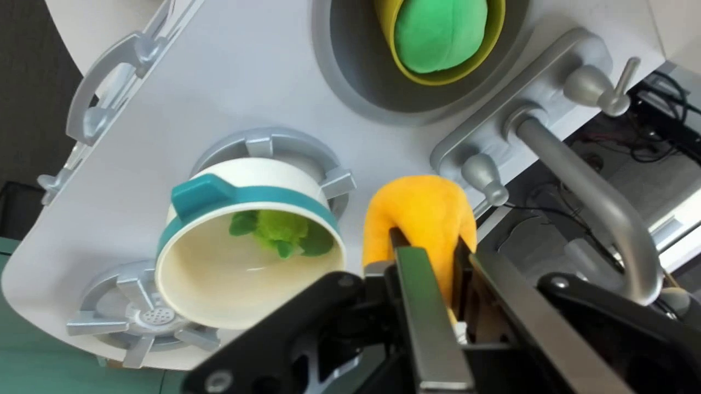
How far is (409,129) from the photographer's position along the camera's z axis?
12.88 inches

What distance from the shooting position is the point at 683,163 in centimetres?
248.5

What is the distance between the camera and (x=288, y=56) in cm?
26.6

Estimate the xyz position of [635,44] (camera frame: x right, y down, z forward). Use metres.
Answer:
(0.228, -0.126, 0.325)

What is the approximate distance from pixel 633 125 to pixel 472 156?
209.2 cm

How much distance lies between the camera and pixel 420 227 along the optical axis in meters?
0.147

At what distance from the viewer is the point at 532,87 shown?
31.1 centimetres

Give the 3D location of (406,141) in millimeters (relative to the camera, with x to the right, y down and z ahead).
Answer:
(45, -48, 334)

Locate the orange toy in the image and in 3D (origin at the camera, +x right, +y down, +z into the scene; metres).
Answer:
(419, 199), at (0.026, 0.000, 0.154)

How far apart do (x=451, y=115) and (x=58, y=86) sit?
144.9 cm

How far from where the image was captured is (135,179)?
30.0 cm

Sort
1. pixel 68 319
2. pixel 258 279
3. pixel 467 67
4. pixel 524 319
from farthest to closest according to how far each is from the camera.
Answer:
1. pixel 68 319
2. pixel 258 279
3. pixel 467 67
4. pixel 524 319

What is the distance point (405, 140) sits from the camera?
334 mm

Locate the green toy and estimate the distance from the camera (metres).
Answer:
[441, 35], 0.247 metres

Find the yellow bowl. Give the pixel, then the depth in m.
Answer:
(435, 77), 0.279 m

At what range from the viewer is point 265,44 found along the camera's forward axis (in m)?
0.258

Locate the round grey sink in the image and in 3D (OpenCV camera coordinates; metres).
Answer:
(361, 90), at (0.007, -0.080, 0.295)

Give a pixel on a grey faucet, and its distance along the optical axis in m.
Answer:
(591, 180), 0.261 m

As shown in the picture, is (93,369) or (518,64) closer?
(518,64)

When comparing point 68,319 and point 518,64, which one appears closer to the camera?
point 518,64

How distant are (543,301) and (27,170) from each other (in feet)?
6.014

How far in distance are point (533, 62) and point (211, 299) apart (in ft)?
0.979
